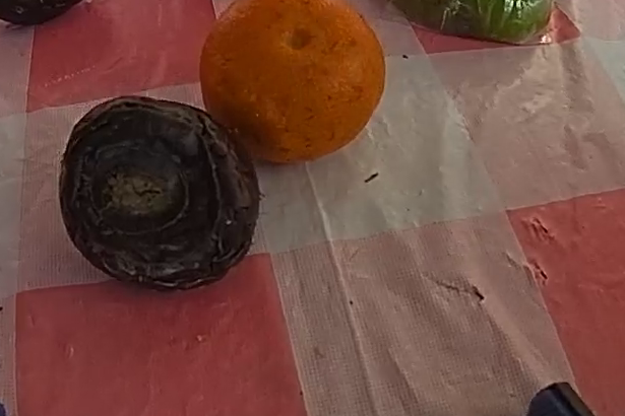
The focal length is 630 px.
If you rotated the image a full 360 degrees, which side of the dark wrinkled fruit at (158, 193) would the large orange at (293, 71) be on, right or left?
[1] right
[2] left
[1]
If this image were a map with north pointing up, which of the dark wrinkled fruit at (158, 193) or the large orange at (293, 71) would lie further north?
[1] the large orange
[2] the dark wrinkled fruit
[1]
In image coordinates where y increases downward, which object has the bigger y value: the dark wrinkled fruit at (158, 193) or the large orange at (293, 71)?
[1] the dark wrinkled fruit
[2] the large orange
[1]
